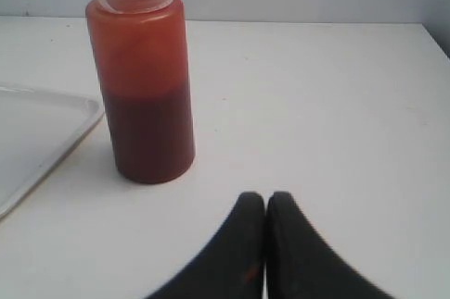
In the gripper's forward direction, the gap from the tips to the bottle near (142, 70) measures 21.6 cm.
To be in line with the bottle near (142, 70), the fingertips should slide 8.1 cm to the left.
